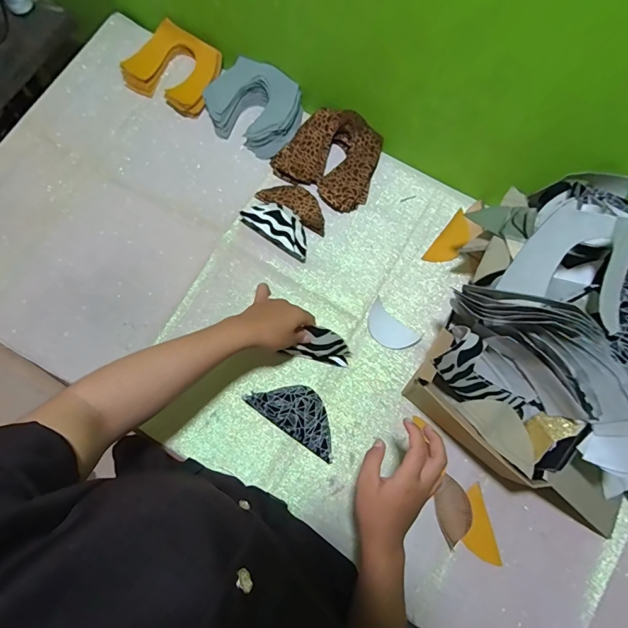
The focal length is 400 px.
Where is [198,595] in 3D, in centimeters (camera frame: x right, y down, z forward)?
(-6.8, 16.5, 20.8)

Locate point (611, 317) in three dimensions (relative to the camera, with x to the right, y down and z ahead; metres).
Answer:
(0.325, 0.009, 0.465)

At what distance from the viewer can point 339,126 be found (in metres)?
0.69

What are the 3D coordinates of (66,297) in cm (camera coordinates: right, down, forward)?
(-39.3, -2.3, 60.3)

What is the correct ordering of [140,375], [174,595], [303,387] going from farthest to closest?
[303,387], [140,375], [174,595]

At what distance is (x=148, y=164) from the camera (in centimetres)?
69.1

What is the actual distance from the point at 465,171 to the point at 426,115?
9.9 centimetres

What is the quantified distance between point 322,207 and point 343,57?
206mm

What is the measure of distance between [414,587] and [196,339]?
436 millimetres

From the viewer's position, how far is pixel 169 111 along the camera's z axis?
2.377ft

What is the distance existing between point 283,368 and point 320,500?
19.8cm

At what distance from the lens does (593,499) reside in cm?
54.0

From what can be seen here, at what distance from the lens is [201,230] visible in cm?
65.8

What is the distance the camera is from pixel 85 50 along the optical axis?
0.74m

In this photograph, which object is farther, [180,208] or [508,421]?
[180,208]

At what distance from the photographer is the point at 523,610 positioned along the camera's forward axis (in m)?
0.50

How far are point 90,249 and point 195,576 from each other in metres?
0.58

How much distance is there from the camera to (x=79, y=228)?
2.129 ft

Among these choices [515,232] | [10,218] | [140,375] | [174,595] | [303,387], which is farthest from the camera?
[10,218]

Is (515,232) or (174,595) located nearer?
(174,595)

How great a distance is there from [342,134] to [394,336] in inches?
13.63

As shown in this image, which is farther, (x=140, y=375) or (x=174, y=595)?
(x=140, y=375)

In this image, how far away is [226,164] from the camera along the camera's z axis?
0.70 m
